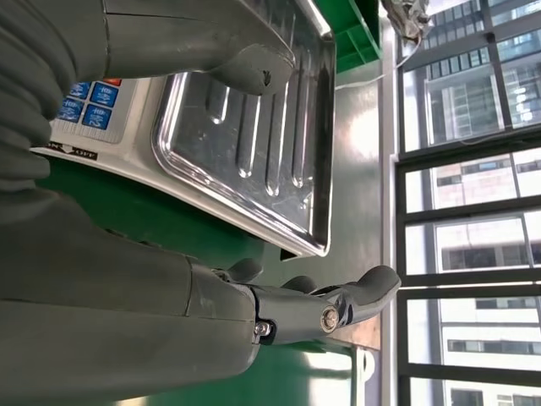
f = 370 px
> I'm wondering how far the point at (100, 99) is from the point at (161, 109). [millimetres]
The real-world distance between the point at (161, 109) and the point at (100, 99) is approximately 42 millimetres.
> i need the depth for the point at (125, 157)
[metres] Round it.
In camera coordinates, the point at (125, 157) has a depth of 0.26 metres.
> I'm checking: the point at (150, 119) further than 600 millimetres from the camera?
no
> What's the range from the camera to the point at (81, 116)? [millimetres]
Relative to the camera, the point at (81, 116) sits at a depth of 256 millimetres.
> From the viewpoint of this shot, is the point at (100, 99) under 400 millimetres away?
yes
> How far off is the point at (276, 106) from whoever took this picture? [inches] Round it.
The z-distance from the camera to the point at (276, 106) is 16 inches.
